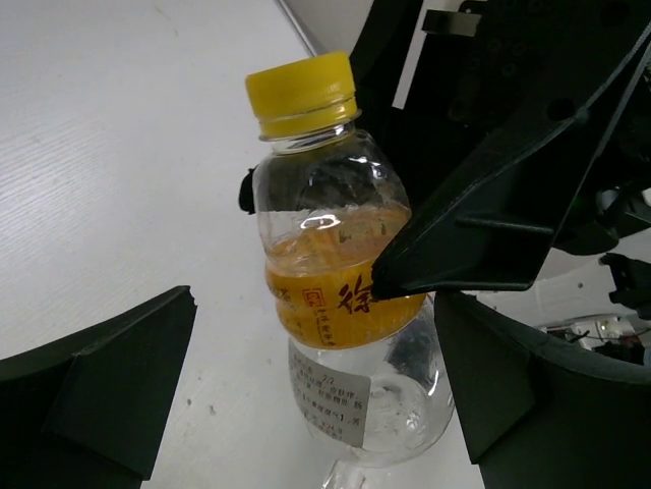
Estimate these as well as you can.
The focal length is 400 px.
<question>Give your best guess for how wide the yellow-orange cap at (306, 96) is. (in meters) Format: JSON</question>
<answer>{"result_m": 0.018}</answer>
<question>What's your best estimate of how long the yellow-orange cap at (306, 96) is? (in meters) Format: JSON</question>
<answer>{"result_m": 0.030}</answer>
